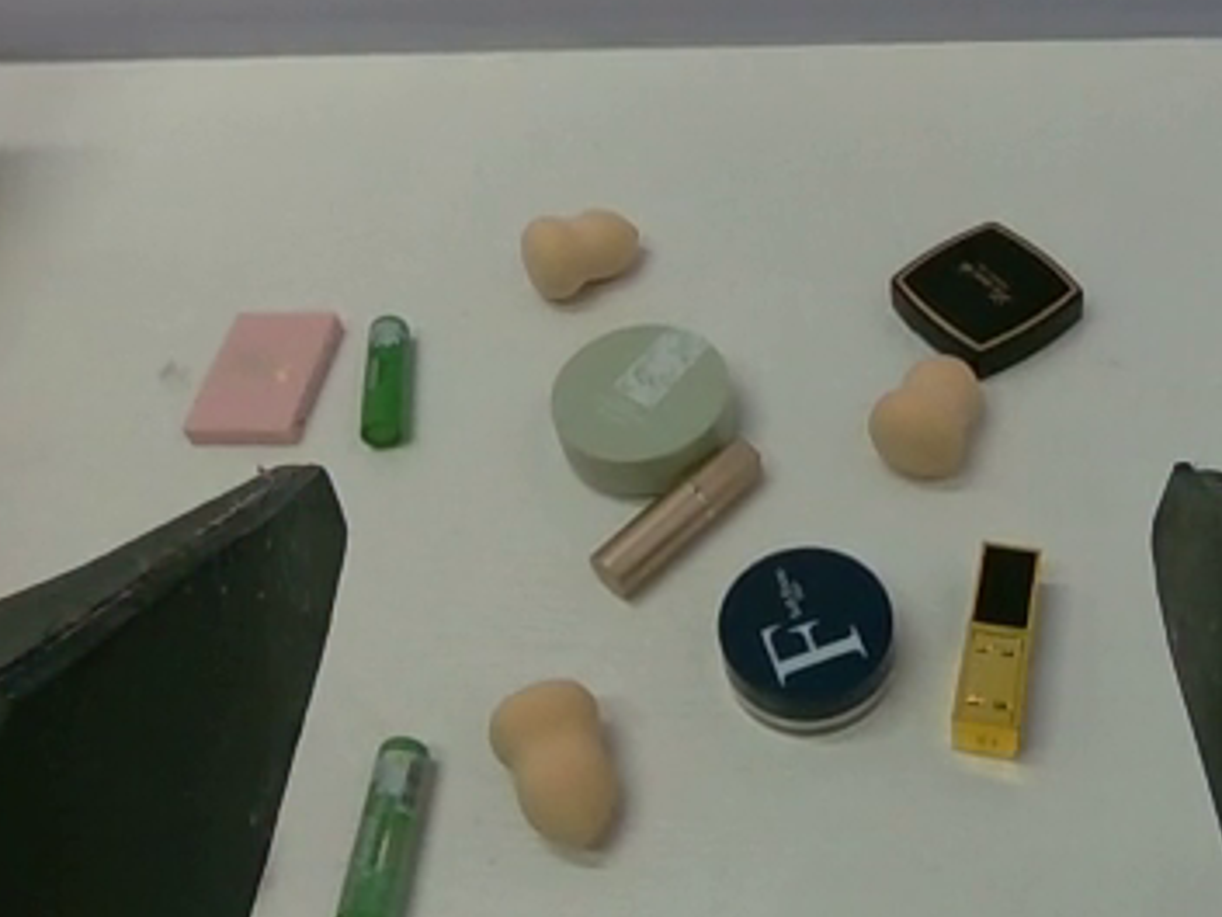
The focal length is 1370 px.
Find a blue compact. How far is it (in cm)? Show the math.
Position in the image: (807, 626)
Edges: (807, 550), (807, 731)
Span in pixels = 731 - 550 = 181 px
Physical span: about 6.5 cm
Distance = focal length * physical span / span in pixels = 1370 * 6.5 / 181 = 49.2 cm
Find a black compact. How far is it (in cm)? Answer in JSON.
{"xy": [984, 296], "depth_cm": 60.1}
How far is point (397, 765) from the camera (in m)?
0.475
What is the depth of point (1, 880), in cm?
8.3
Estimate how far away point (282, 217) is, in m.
0.720
